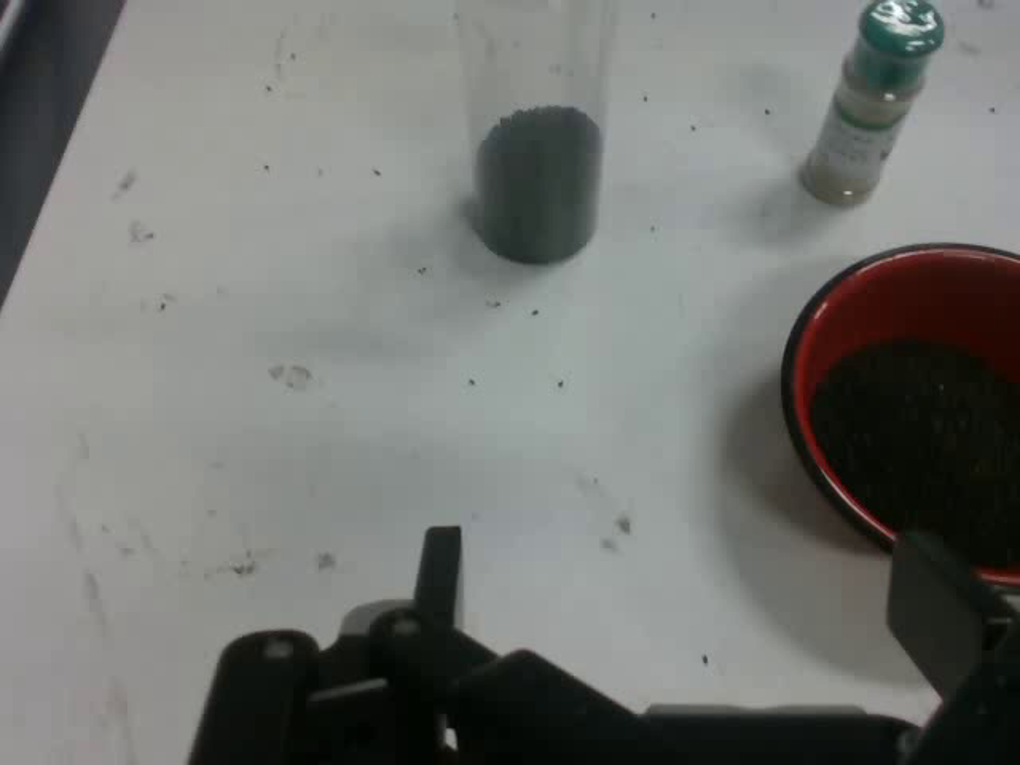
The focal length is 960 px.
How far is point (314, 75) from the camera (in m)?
0.56
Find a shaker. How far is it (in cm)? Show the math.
Location: (870, 104)
Edges: (837, 86), (907, 113)
Span in pixels = √((907 - 837)² + (113 - 86)²) = 75 px
Real span ≈ 3.4 cm
Distance from the camera = focal length × real span / span in pixels = 960 × 3.4 / 75 = 43.5 cm
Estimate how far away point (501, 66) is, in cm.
38.5
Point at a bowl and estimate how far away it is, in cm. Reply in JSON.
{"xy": [831, 317], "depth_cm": 41.7}
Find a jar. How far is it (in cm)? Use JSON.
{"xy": [539, 161], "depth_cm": 42.8}
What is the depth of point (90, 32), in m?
0.96
